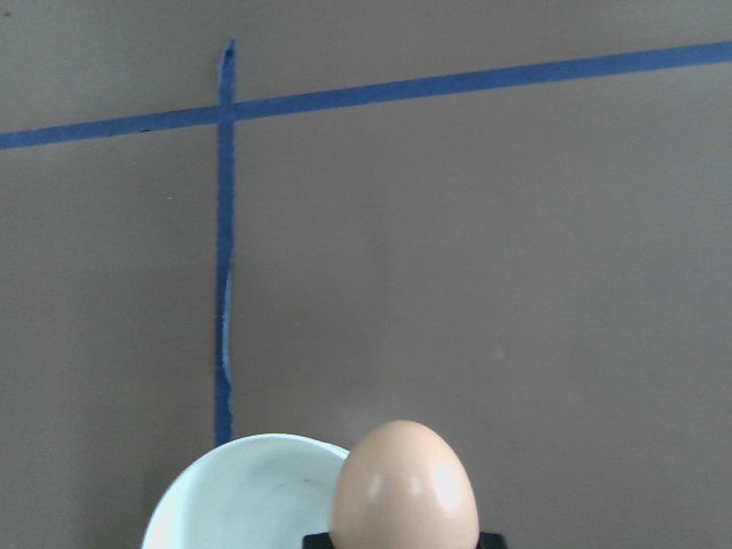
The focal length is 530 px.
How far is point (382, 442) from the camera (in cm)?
15.7
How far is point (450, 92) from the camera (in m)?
0.28
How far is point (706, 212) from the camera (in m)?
0.25
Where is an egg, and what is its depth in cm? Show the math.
Location: (403, 496)
Opposite edges: (336, 484), (470, 484)
Span in the image = 470 - 336 = 134 px
Actual span ≈ 3.9 cm
Distance from the camera = focal length · actual span / span in the image = 530 · 3.9 / 134 = 15.4 cm
